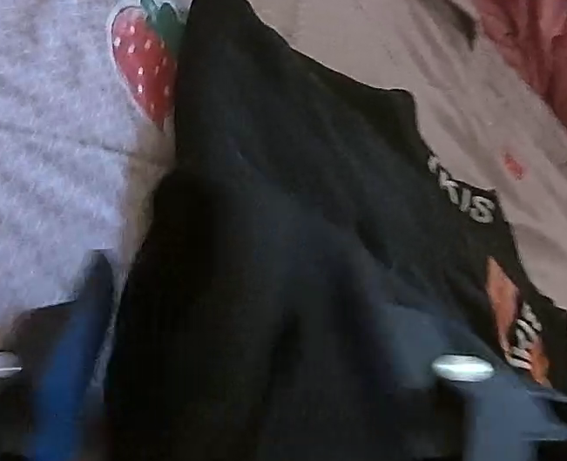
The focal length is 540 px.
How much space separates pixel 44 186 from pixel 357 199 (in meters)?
0.130

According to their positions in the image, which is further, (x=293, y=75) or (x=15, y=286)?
(x=293, y=75)

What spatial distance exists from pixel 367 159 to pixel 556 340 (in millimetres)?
287

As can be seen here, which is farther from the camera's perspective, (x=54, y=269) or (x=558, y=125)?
(x=558, y=125)

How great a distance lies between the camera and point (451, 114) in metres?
0.444

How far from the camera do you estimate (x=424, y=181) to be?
32.0 cm

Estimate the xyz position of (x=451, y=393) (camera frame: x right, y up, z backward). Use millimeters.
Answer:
(26, -26, -79)

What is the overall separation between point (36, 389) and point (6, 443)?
11 mm

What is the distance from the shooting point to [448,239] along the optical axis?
300 mm

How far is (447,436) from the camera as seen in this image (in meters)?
0.075

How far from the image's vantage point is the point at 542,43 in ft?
2.148

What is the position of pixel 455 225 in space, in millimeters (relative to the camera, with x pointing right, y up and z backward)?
(107, 1, -324)

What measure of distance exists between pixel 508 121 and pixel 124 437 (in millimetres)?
602

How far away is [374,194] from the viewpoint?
242mm

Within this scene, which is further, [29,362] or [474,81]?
[474,81]

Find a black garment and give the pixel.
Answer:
(270, 364)

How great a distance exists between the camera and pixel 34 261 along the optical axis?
5.26 inches

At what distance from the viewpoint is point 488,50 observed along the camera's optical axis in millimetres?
603
